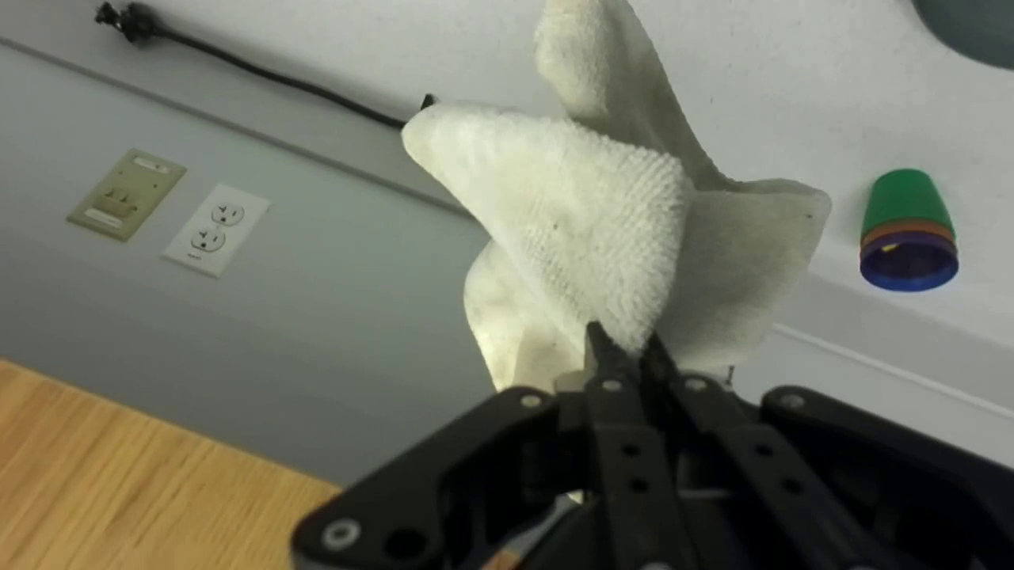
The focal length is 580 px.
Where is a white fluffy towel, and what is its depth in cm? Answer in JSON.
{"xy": [642, 244], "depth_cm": 15.1}
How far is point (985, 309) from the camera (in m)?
0.72
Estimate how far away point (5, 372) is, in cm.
22.3
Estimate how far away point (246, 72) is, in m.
0.79
